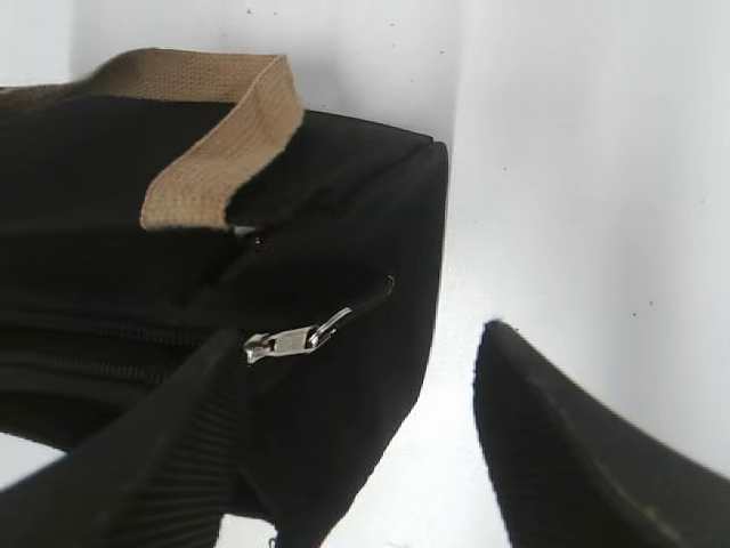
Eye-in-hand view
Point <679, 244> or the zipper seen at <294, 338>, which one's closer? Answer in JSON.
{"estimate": "zipper seen at <294, 338>"}
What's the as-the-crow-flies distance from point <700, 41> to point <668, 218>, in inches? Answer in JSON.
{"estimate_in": 3.5}
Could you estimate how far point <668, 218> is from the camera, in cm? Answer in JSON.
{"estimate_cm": 29.9}
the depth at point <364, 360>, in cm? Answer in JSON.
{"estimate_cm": 23.4}
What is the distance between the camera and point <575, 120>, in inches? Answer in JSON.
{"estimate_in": 11.8}
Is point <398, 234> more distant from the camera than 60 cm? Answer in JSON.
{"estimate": false}
